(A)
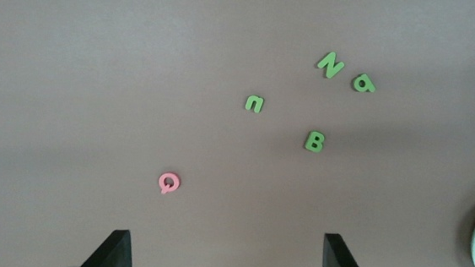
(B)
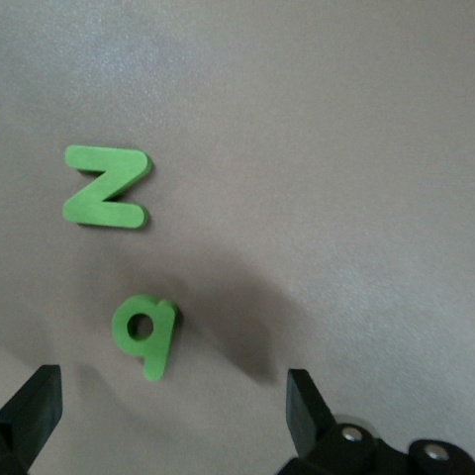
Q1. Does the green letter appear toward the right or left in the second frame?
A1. left

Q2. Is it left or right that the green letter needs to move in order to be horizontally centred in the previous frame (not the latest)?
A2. left

